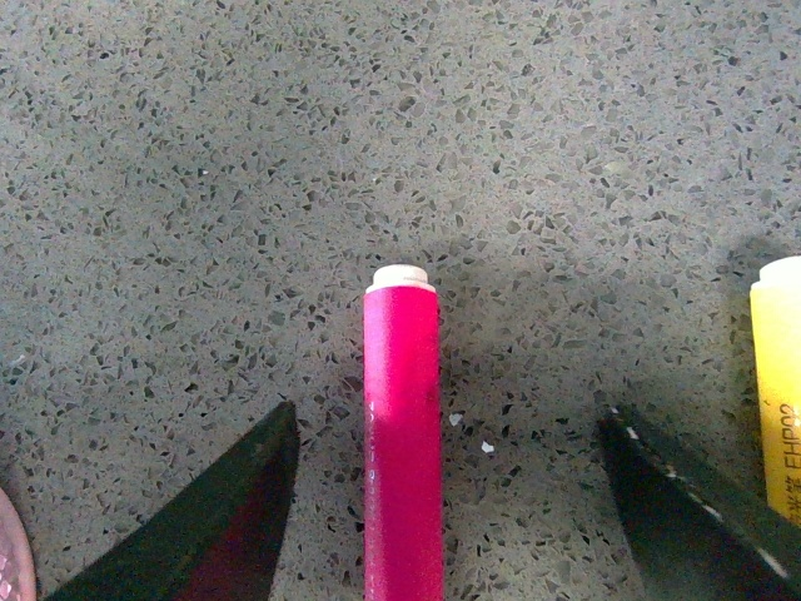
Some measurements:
Prompt: What's the along-axis gap between the gripper tips and the pink pen at x=402, y=309 (inches)? Leave out the unit.
Response: 0.3

Prompt: Report the horizontal and vertical correction that brings the gripper in line with the pink pen at x=402, y=309. (in inches)
Response: 0.3 left, 0.8 up

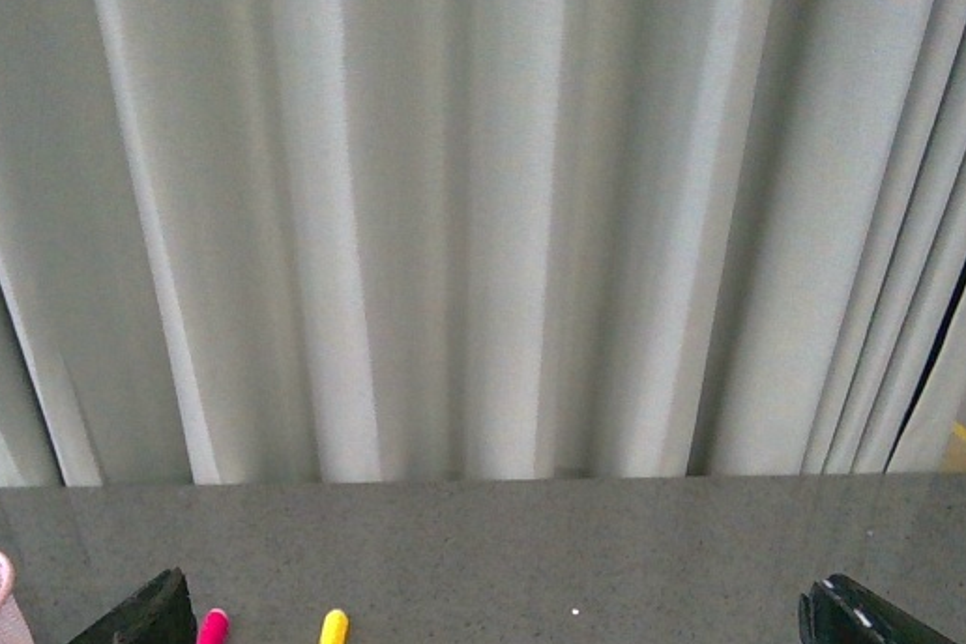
Prompt: What's the along-axis gap between the gripper tips and the pink pen at x=214, y=629 (inches)? Leave out the unit.
Response: 11.2

Prompt: Report the horizontal and vertical correction that brings the gripper in line with the pink pen at x=214, y=629. (in inches)
Response: 5.9 left, 11.6 down

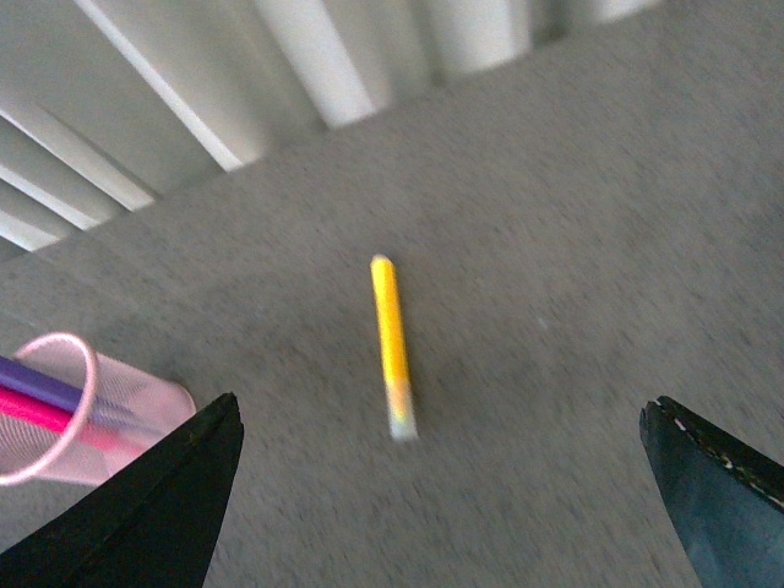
Prompt: What's the along-axis gap between the gripper tips and the pink pen at x=20, y=407 (inches)? Leave out the unit.
Response: 5.2

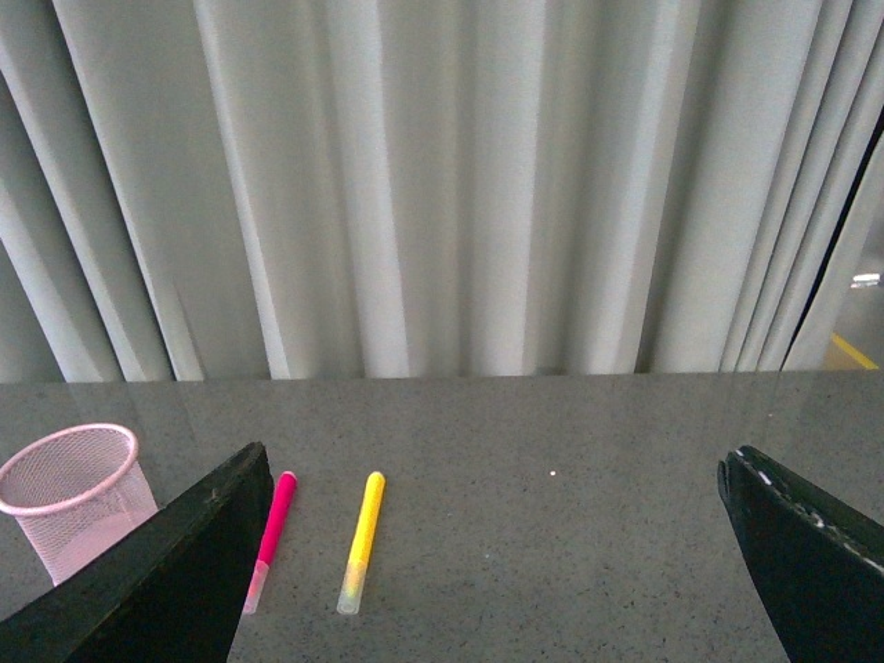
Prompt: What's the along-axis gap between the gripper tips and the pink pen at x=286, y=484 (inches)? Leave out the unit.
Response: 11.3

